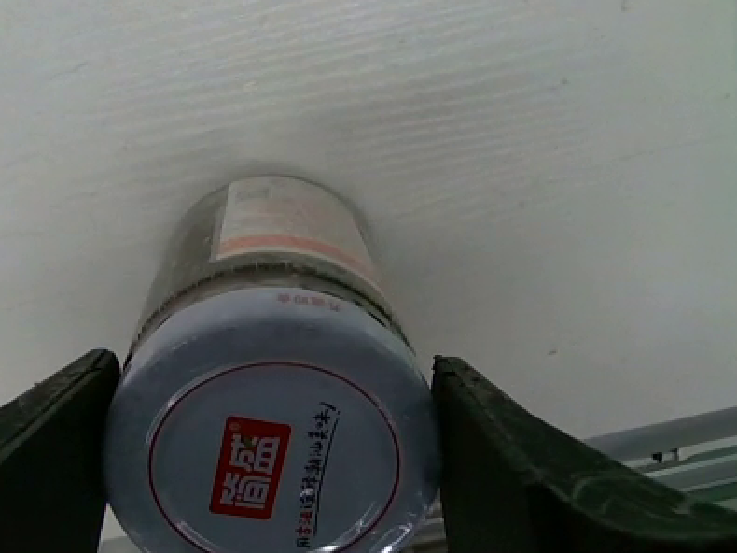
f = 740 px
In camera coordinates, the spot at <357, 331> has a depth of 4.8 in.
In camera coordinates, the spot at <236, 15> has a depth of 7.4 in.
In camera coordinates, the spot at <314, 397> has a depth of 4.9 in.
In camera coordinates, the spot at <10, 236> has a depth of 8.1 in.
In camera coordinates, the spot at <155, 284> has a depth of 8.4 in.
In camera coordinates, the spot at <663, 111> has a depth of 8.2 in.
